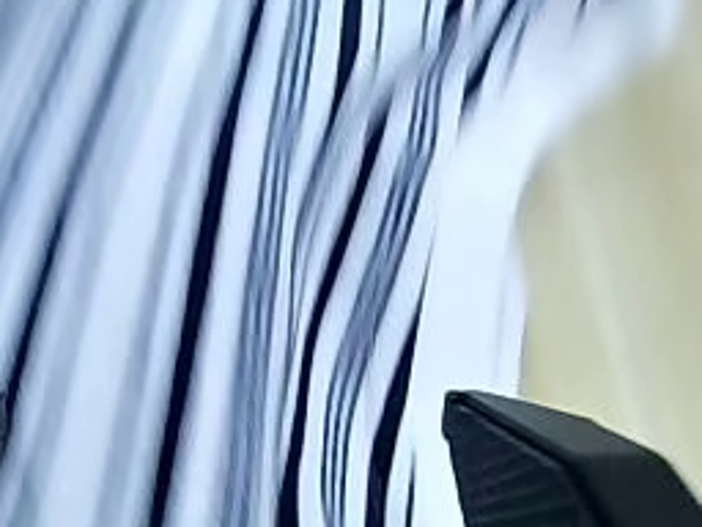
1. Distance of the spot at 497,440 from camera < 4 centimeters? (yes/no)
No.
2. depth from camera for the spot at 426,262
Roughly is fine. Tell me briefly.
Somewhere near 17 centimeters.
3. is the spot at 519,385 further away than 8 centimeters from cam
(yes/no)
Yes.
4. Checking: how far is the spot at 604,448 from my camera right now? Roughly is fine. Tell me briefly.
Roughly 7 centimeters.
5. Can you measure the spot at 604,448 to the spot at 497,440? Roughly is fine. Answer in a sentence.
I'd say 1 centimeter.
